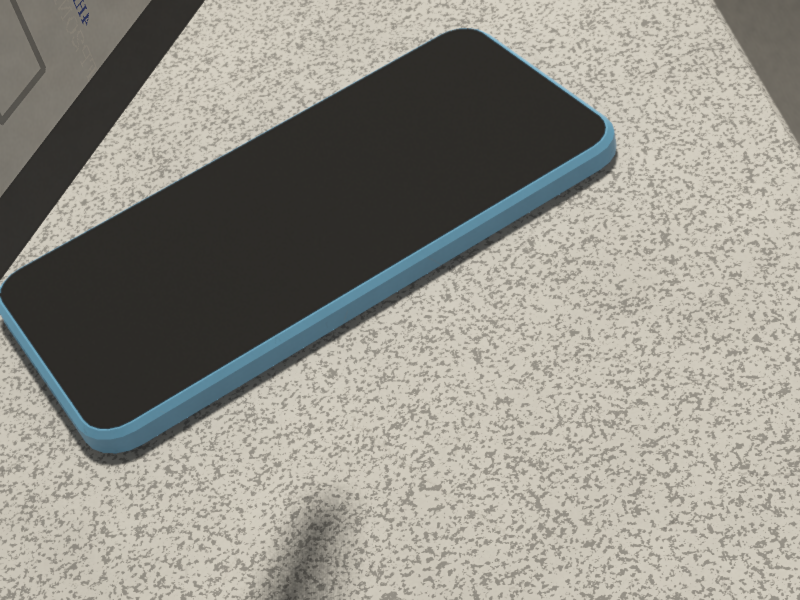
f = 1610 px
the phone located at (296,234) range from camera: 41.2 centimetres
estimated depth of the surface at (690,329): 37.1 centimetres
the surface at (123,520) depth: 36.6 centimetres
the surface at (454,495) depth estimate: 35.1 centimetres
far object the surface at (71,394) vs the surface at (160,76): the surface at (160,76)
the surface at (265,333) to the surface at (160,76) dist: 13.4 centimetres
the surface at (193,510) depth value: 36.4 centimetres
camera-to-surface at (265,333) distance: 38.8 centimetres
